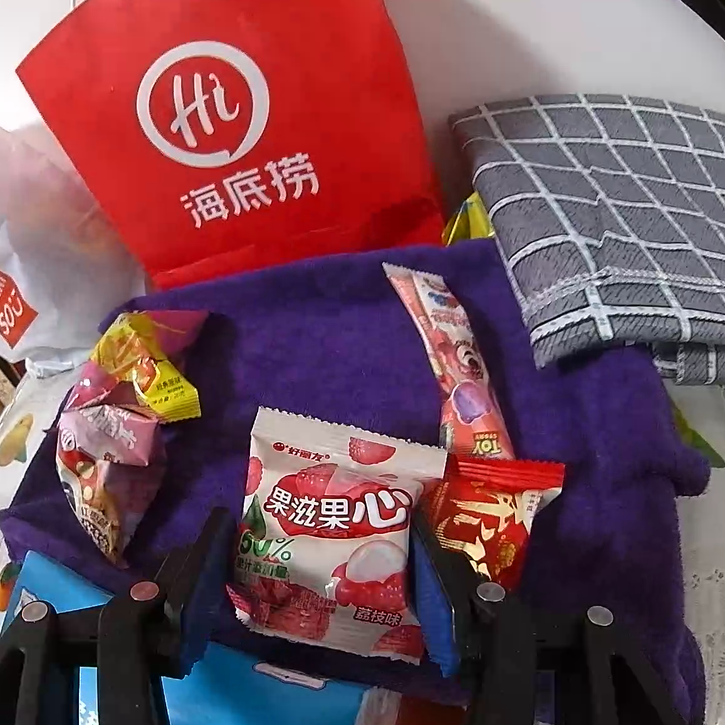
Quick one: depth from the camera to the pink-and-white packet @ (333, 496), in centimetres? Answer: 10.8 centimetres
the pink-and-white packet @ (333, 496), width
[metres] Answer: 0.047 metres
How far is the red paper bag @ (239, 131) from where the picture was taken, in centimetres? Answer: 16.8 centimetres
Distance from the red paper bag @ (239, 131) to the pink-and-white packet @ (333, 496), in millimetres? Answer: 197 millimetres
